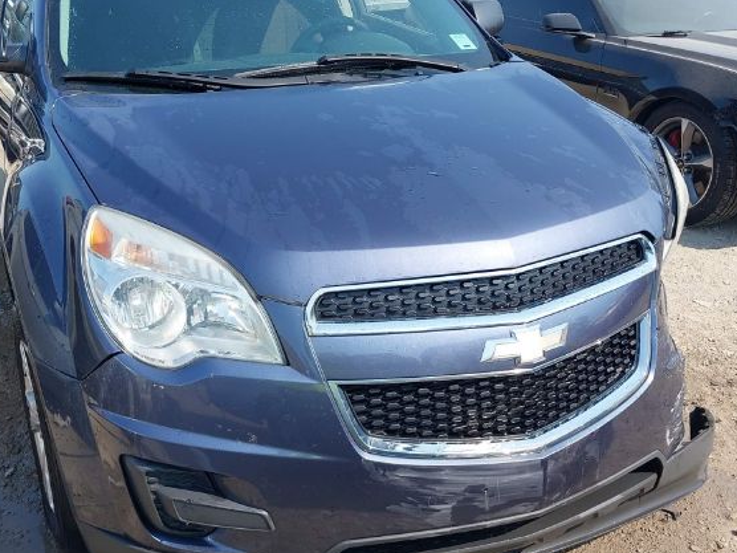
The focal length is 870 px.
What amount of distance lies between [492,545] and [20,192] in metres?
1.64

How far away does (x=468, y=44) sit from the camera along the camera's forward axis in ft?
10.8

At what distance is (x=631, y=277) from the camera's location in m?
2.22

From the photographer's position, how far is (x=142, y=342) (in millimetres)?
1963

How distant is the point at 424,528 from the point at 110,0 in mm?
2049

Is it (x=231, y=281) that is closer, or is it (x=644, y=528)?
(x=231, y=281)

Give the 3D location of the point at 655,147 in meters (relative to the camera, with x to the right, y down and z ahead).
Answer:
(0.91, -0.41, 2.77)

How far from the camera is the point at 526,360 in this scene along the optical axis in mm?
1979

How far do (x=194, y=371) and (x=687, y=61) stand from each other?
4.36m

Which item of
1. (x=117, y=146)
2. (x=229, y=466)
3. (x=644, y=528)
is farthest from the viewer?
(x=644, y=528)

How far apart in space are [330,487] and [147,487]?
412mm

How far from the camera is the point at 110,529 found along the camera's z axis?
2054 millimetres

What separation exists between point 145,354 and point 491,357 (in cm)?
77

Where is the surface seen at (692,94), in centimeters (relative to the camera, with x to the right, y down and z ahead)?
(192, -108, 519)

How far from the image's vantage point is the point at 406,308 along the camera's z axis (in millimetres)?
1930

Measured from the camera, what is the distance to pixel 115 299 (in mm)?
1993

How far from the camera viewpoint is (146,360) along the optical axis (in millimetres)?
1941

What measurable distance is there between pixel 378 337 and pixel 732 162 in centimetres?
386

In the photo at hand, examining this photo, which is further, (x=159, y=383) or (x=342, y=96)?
(x=342, y=96)

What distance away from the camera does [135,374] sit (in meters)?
1.93

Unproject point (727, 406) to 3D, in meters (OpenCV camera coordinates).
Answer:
(1.39, 0.50, 3.44)

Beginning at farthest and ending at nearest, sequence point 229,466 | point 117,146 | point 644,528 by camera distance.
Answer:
point 644,528 > point 117,146 > point 229,466
